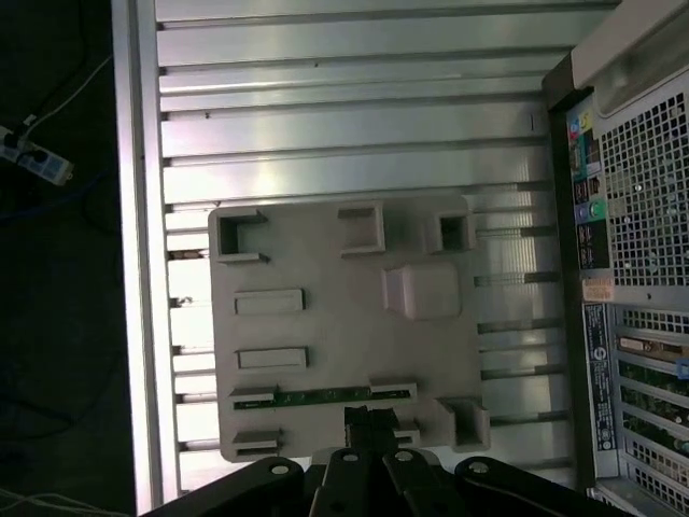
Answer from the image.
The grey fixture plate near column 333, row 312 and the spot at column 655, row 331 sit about 23.2 cm from each other.
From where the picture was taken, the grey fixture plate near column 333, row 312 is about 34.8 cm away.
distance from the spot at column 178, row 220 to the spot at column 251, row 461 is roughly 20.3 cm
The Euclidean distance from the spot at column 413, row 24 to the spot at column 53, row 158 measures 114.7 cm.
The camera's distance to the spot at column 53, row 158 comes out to 113.7 cm.
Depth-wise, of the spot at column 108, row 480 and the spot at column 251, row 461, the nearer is the spot at column 251, row 461.
